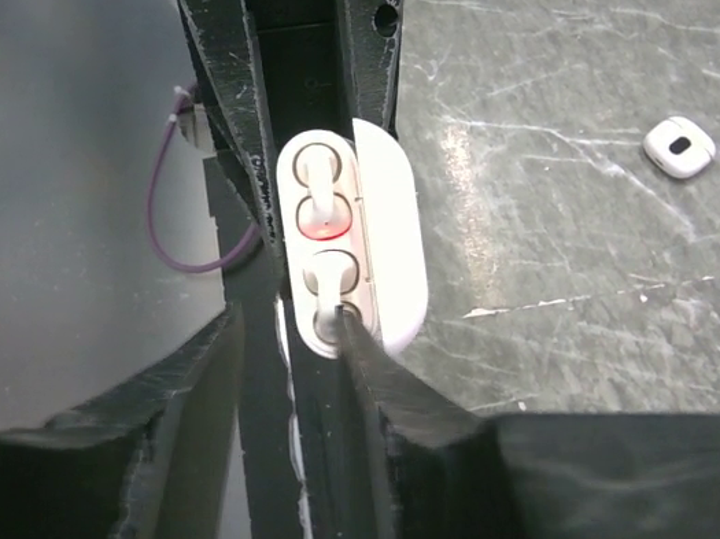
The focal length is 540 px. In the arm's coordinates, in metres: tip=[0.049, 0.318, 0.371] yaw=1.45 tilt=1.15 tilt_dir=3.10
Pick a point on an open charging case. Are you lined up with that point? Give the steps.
Open charging case: pixel (394, 244)
Where the gripper would land, going straight down: (293, 326)
Offset right in the picture ≈ 0.031 m
Offset up in the picture ≈ 0.020 m
Picture right, in the arm's axes = (cos(yaw), sin(yaw)) = (cos(1.45), sin(1.45)) = (0.121, 0.993)
Picture up, in the arm's axes = (-sin(yaw), cos(yaw)) = (-0.993, 0.121)
Move = offset right × picture right + offset up × picture up = 0.031 × (0.121, 0.993) + 0.020 × (-0.993, 0.121) = (-0.016, 0.033) m
Goal = tip + move = (0.049, 0.318) + (-0.016, 0.033) = (0.033, 0.351) m
Length of the move = √((-0.016)² + 0.033²) = 0.037 m
Lined up (within 0.02 m)? 0.037 ≥ 0.02, so no
